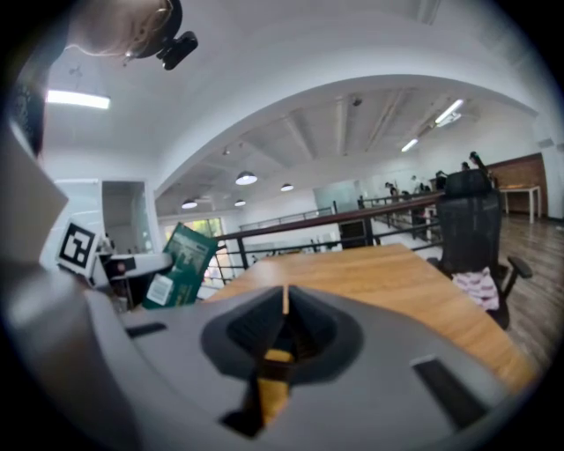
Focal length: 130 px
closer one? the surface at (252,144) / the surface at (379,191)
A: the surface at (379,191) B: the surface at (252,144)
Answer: B
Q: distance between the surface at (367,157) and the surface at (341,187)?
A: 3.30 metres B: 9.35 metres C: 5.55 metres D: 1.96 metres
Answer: D
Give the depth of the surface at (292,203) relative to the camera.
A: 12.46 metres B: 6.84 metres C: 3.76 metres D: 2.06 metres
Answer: B
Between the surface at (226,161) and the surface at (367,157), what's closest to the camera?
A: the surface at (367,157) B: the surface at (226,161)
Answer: B
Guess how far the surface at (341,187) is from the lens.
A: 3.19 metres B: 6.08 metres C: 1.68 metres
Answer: B
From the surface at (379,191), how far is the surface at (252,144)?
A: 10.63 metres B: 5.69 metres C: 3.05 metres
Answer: B
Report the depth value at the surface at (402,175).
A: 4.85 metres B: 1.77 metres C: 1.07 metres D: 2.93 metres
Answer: A
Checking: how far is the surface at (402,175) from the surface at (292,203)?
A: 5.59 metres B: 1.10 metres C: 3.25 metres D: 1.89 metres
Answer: A
